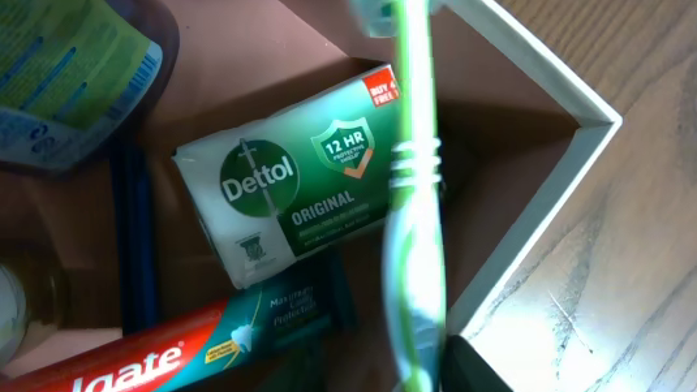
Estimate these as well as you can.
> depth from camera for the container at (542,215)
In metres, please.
approx. 0.102 m
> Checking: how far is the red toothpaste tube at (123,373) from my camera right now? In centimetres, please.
approx. 13.1 cm
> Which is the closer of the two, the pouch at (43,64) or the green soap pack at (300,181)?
the pouch
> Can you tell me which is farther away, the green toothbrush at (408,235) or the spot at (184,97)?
the spot at (184,97)
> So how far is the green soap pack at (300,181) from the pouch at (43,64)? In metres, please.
approx. 0.077 m
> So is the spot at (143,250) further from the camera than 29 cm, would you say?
no
